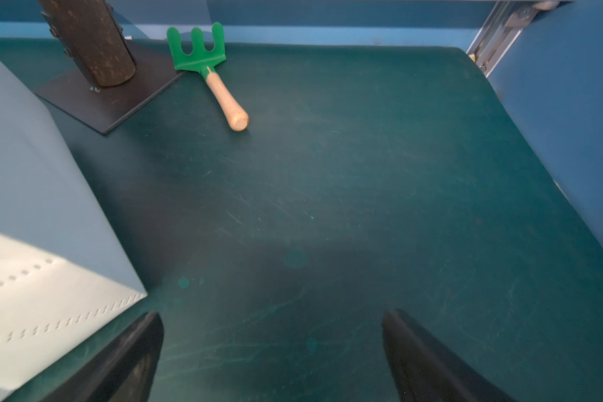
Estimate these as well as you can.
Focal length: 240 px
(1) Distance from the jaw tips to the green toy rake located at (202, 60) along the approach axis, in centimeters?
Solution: 30.5 centimeters ahead.
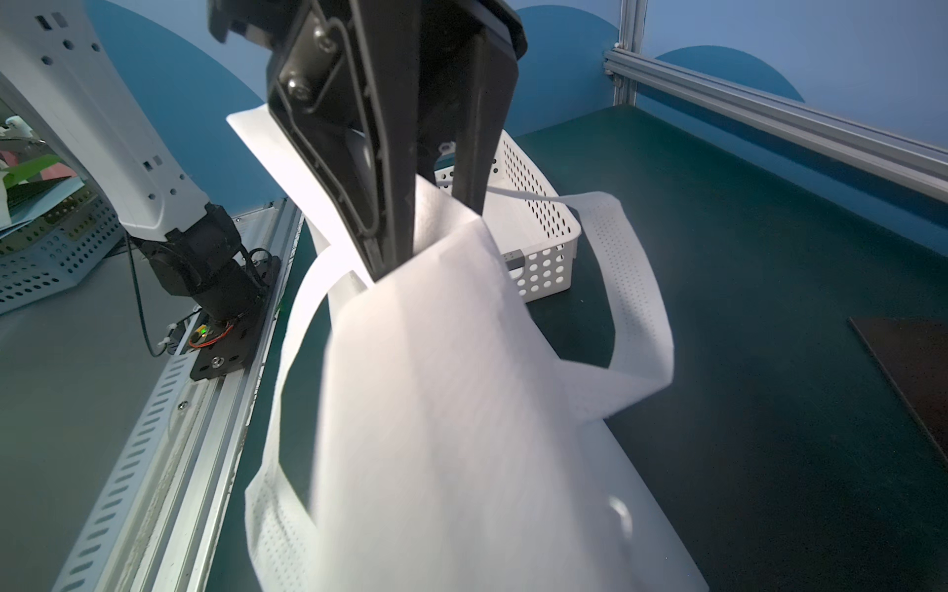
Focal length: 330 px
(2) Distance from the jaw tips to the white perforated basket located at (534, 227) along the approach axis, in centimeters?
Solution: 39.0 centimeters ahead.
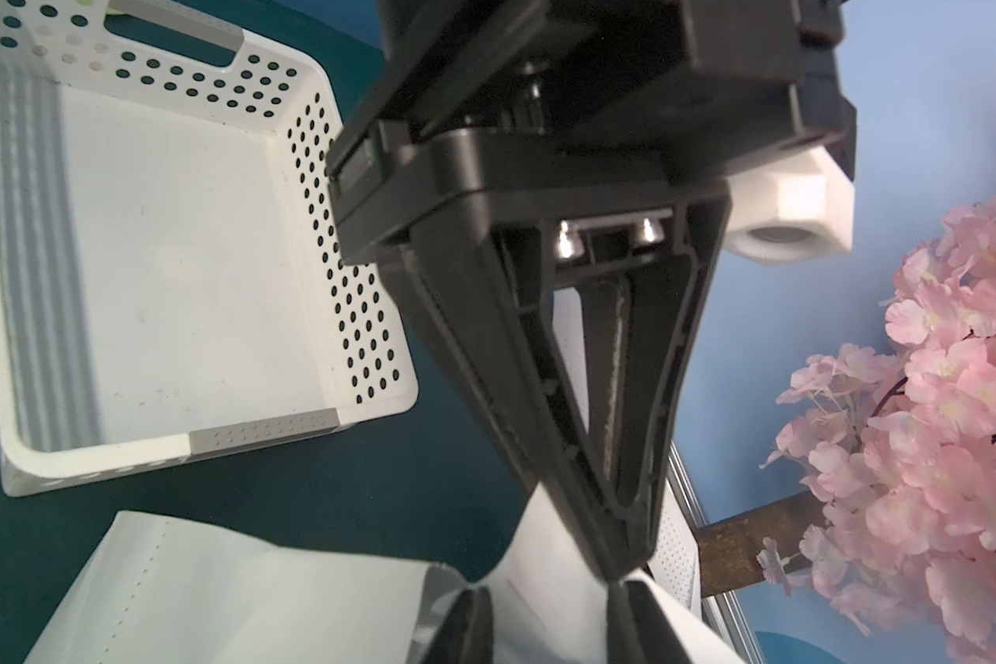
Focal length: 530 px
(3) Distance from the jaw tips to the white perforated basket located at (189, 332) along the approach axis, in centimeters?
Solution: 26.1 centimeters ahead.
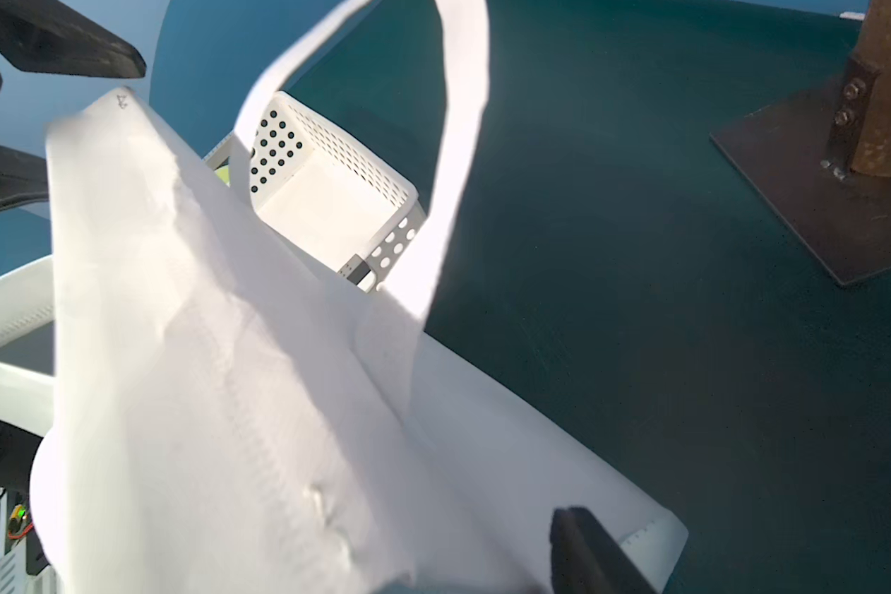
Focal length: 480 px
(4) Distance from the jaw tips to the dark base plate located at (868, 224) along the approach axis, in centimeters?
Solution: 21.6 centimeters ahead.
